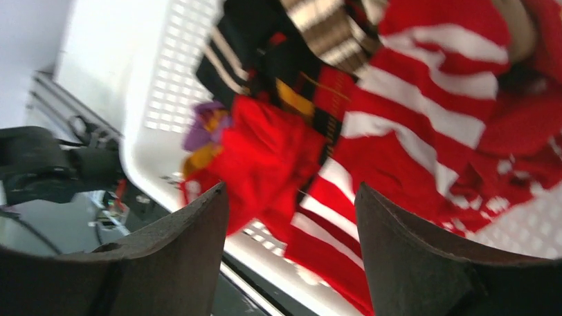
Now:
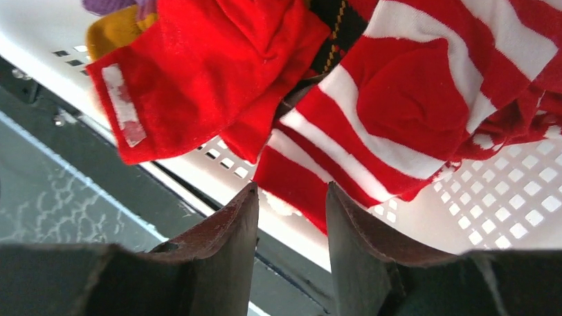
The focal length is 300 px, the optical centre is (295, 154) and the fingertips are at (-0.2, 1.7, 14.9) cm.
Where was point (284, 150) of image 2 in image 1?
[307, 228]
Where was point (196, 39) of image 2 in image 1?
[244, 156]
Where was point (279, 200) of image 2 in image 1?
[307, 271]
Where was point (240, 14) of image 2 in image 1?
[267, 137]
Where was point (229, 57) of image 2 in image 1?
[262, 164]
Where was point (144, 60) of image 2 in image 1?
[213, 175]
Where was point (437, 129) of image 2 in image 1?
[414, 195]
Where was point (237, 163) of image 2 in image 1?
[275, 244]
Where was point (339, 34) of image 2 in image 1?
[333, 139]
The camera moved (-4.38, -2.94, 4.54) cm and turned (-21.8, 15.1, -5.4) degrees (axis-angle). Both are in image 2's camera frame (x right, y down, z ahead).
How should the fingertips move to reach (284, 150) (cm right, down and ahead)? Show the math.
Match in image 1: (307, 228)
Lens distortion: small
Without the rotation = (307, 228) rotated by (21.8, -15.1, 5.4) degrees = (225, 109)
Shift in x = 225 - 284 = -59 px
Pixels from centre = 225 - 295 = -70 px
Depth = (focal length · move right - pixels from centre · move ahead) / shift = (300 · (-4.38) - (-70) · 4.54) / (-59) = (-1314 - (-317.8)) / (-59) = -996.2 / (-59) = 16.9 cm
Right of the camera = (x - centre x) · depth / focal length = (284 - 295) · 16.9 / 300 = -0.6 cm
Down from the camera = (y - centre y) · depth / focal length = (150 - 154) · 16.9 / 300 = -0.2 cm
Offset = (right, down, depth) - fingertips = (-0.6, -0.2, 16.9) - (-0.2, 1.7, 14.9) = (-0.4, -1.9, 2.0) cm
Between the fingers? no
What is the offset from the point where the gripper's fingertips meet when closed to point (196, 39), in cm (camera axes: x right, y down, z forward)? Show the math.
Match in image 1: (244, 156)
Lens distortion: small
Without the rotation = (244, 156) rotated by (21.8, -15.1, 5.4) degrees = (154, 20)
Shift in x = 154 - 196 = -42 px
Pixels from centre = 154 - 295 = -141 px
Depth = (focal length · move right - pixels from centre · move ahead) / shift = (300 · (-4.38) - (-141) · 4.54) / (-42) = (-1314 - (-640.14)) / (-42) = -673.86 / (-42) = 16.0 cm
Right of the camera = (x - centre x) · depth / focal length = (196 - 295) · 16.0 / 300 = -5.3 cm
Down from the camera = (y - centre y) · depth / focal length = (39 - 154) · 16.0 / 300 = -6.1 cm
Offset = (right, down, depth) - fingertips = (-5.3, -6.1, 16.0) - (-0.2, 1.7, 14.9) = (-5.1, -7.8, 1.1) cm
Between the fingers? no
